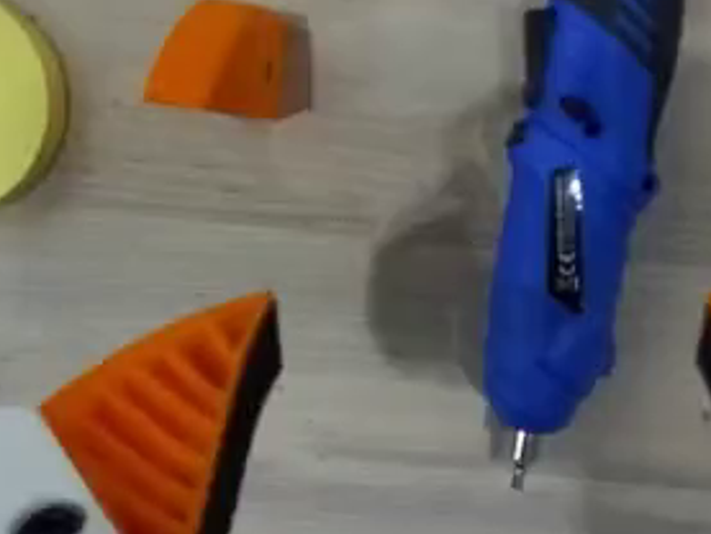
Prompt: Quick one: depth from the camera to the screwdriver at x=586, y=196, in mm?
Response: ~317mm

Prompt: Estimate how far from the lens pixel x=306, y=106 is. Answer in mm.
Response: ~371mm

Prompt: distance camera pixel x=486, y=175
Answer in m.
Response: ~0.364m

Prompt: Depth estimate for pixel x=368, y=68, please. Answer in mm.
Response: ~366mm

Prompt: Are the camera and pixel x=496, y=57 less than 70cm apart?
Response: Yes

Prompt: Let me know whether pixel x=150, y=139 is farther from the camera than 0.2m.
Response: Yes

